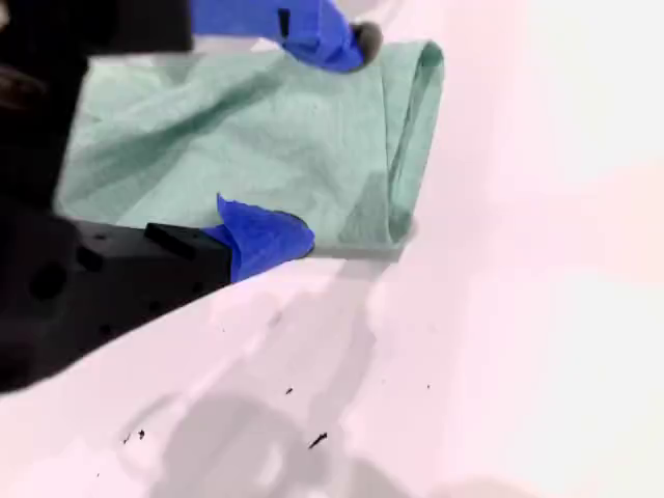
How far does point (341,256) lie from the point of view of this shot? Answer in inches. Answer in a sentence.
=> The distance from the camera to point (341,256) is 5.7 in.
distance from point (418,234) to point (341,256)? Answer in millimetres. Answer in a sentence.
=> Point (341,256) lies at a distance from point (418,234) of about 28 mm.
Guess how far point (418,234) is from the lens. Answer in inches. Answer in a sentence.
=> Point (418,234) sits 5.4 in from the camera.
